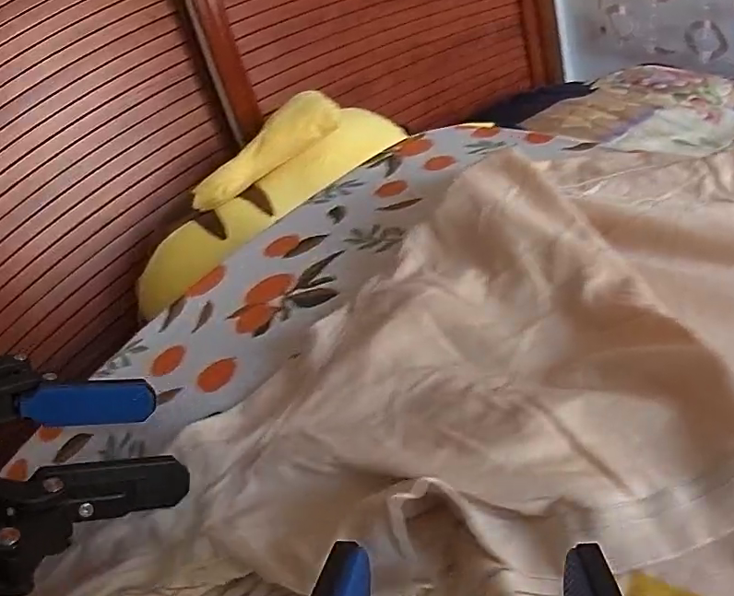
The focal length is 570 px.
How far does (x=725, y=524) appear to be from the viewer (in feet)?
0.41

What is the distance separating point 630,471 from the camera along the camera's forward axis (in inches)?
5.81

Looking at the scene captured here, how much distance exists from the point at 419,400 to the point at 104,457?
0.15 m

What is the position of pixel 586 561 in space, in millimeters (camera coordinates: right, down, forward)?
(40, 48, 92)

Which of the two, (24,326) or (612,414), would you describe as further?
(24,326)

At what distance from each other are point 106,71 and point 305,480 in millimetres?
712

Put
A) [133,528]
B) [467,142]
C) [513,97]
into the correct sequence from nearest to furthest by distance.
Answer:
1. [133,528]
2. [467,142]
3. [513,97]

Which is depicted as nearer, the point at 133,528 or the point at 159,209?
the point at 133,528

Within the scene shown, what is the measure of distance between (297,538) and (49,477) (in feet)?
0.33

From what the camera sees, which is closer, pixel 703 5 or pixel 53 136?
pixel 53 136

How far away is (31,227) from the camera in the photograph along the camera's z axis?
2.194ft

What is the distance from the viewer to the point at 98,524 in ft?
0.66

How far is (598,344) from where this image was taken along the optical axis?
0.19 m

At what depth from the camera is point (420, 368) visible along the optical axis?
20.8 centimetres

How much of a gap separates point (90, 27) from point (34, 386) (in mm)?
620

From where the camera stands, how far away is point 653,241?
0.23 metres

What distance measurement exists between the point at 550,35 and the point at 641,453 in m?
1.32

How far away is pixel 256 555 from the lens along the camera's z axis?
0.532 ft

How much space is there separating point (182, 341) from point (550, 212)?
0.628 feet

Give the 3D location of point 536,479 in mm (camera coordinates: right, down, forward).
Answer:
(48, 52, 154)

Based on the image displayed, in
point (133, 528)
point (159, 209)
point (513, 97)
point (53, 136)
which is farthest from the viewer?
point (513, 97)

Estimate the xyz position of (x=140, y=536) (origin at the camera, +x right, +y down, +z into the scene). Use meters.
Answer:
(-0.087, 0.083, 0.188)

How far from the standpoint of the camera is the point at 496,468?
160 millimetres
